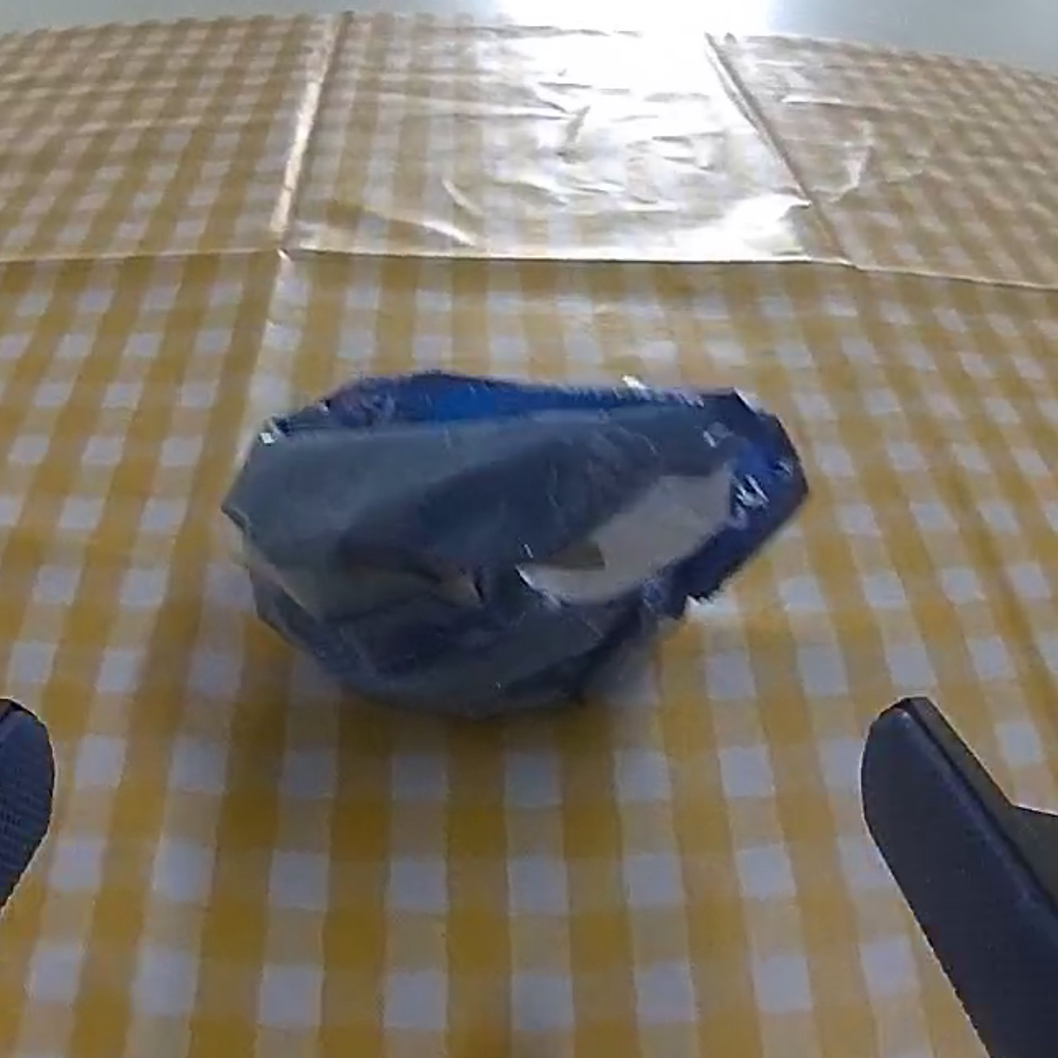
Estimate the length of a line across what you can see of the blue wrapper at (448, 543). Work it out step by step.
Actual size ≈ 9.0 cm
Endpoints: (238, 529), (742, 563)
Apparent size = √((742 − 238)² + (563 − 529)²) = 505 px
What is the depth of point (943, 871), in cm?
8.8
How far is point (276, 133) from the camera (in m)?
0.399
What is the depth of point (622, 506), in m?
0.157
